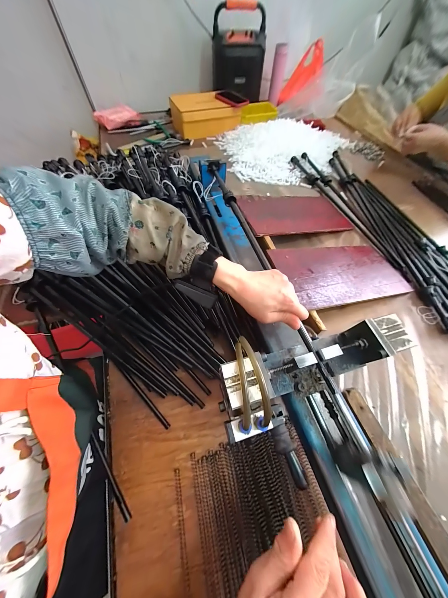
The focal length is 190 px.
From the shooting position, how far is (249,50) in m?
0.828

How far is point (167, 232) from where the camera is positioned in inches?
10.06

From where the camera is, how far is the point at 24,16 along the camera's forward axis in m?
0.697

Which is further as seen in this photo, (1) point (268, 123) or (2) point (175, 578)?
(1) point (268, 123)

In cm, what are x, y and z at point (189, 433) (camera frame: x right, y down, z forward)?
(-6.0, 23.4, 33.4)

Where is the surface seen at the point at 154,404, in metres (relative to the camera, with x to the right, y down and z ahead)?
(-0.128, 0.195, 0.354)

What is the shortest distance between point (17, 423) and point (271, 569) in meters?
0.266

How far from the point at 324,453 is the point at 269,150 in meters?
0.950

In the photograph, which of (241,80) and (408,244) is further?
(241,80)

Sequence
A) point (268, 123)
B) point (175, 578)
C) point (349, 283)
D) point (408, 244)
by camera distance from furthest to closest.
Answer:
point (268, 123) → point (408, 244) → point (349, 283) → point (175, 578)

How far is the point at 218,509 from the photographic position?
0.286 meters

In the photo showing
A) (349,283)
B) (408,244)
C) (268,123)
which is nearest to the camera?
(349,283)

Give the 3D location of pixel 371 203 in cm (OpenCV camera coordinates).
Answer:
(50.6, -32.9, 66.0)

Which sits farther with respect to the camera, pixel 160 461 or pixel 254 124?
pixel 254 124

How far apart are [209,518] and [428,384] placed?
47.4cm

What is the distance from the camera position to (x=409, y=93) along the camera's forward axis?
107.1 centimetres

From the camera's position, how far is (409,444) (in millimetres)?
339

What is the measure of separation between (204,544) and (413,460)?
1.191ft

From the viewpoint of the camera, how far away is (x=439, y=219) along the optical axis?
0.629 meters

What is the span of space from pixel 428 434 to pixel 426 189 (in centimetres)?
84.5

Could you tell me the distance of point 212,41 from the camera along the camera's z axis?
0.757 meters

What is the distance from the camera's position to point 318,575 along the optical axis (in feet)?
0.549

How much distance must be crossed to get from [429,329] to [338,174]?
0.617m
